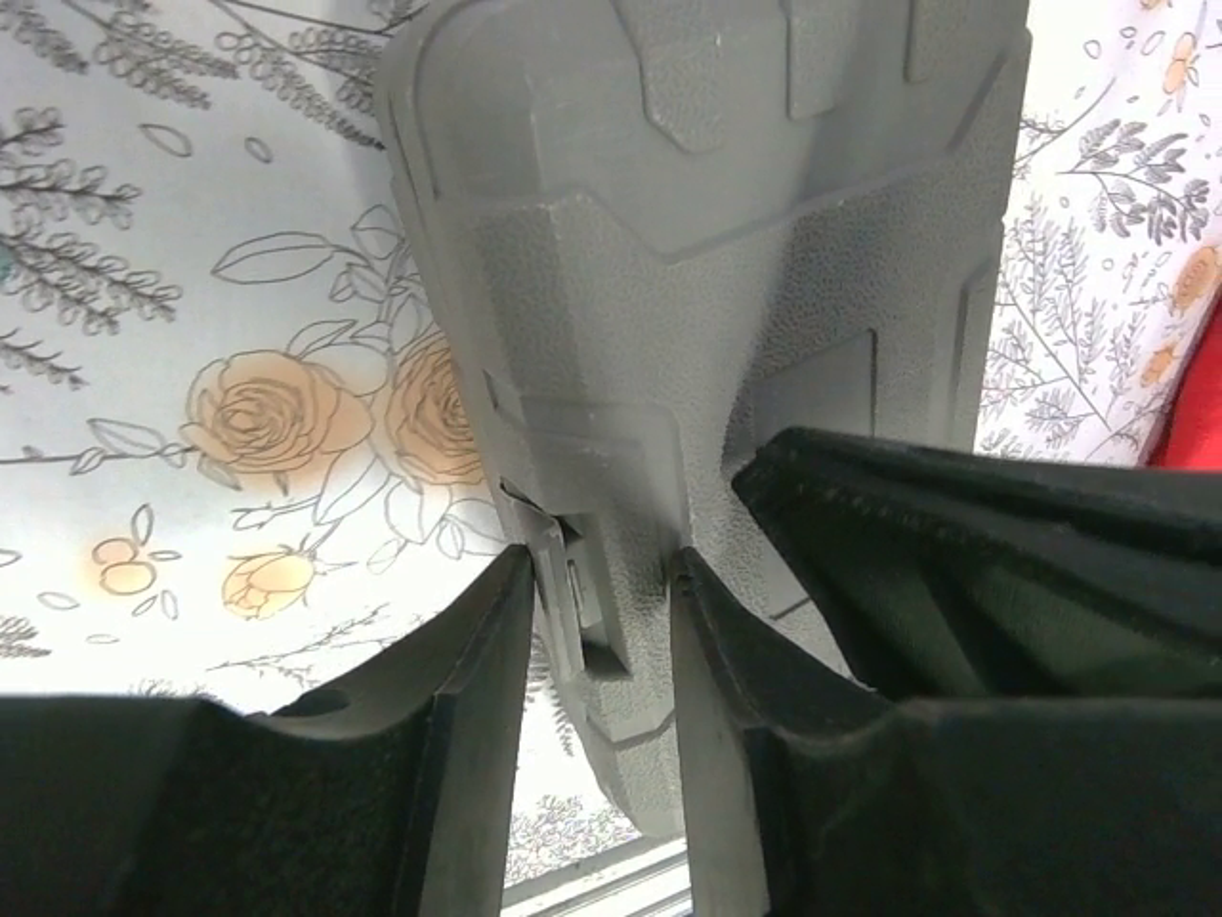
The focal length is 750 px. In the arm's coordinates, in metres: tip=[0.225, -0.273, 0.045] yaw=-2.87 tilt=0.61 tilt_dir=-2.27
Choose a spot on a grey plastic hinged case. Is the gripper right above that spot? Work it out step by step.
Grey plastic hinged case: pixel (701, 224)
Spot straight below the gripper: (595, 561)
Error right in the image: about 0.014 m
Error up in the image: about 0.066 m
Image right, in the arm's axes = (cos(yaw), sin(yaw)) = (cos(-2.87), sin(-2.87)) = (-0.963, -0.268)
Image up, in the arm's axes = (-sin(yaw), cos(yaw)) = (0.268, -0.963)
Move = error right * image right + error up * image up = 0.014 * (-0.963, -0.268) + 0.066 * (0.268, -0.963) = (0.004, -0.067) m
Target = tip + move = (0.225, -0.273) + (0.004, -0.067) = (0.229, -0.340) m
Length of the move = sqrt(0.004^2 + (-0.067)^2) = 0.067 m
Lined up (within 0.02 m)? 0.067 >= 0.02, so no
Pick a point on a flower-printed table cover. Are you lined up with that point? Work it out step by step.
Flower-printed table cover: pixel (243, 497)
Spot straight below the gripper: (595, 561)
Error right in the image: about -0.058 m
Error up in the image: about 0.010 m
Image right, in the arm's axes = (cos(yaw), sin(yaw)) = (cos(-2.87), sin(-2.87)) = (-0.963, -0.268)
Image up, in the arm's axes = (-sin(yaw), cos(yaw)) = (0.268, -0.963)
Move = error right * image right + error up * image up = -0.058 * (-0.963, -0.268) + 0.010 * (0.268, -0.963) = (0.059, 0.006) m
Target = tip + move = (0.225, -0.273) + (0.059, 0.006) = (0.284, -0.267) m
Length of the move = sqrt(0.059^2 + 0.006^2) = 0.059 m
Lined up (within 0.02 m)? 0.059 >= 0.02, so no
